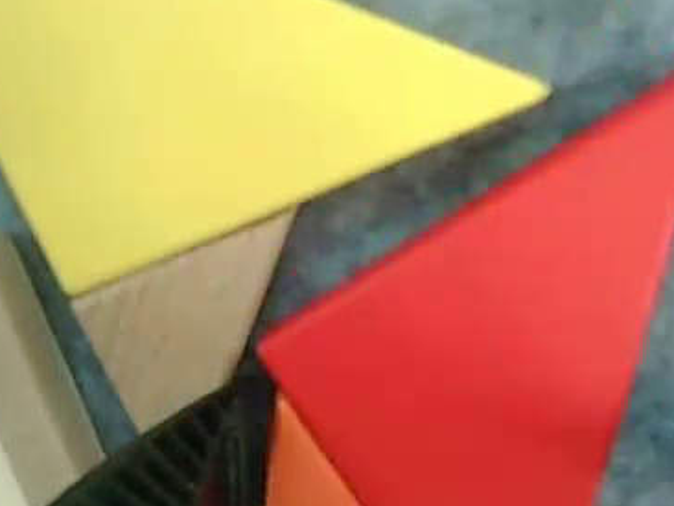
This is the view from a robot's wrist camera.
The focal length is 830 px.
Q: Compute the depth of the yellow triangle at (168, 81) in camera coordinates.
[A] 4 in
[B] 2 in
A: A
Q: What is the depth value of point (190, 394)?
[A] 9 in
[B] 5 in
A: B
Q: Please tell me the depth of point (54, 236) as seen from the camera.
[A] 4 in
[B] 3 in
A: A
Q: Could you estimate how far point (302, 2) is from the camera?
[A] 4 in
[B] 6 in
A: A
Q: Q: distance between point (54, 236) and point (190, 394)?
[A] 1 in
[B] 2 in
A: A
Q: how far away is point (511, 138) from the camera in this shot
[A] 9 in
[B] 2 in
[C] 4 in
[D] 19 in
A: C
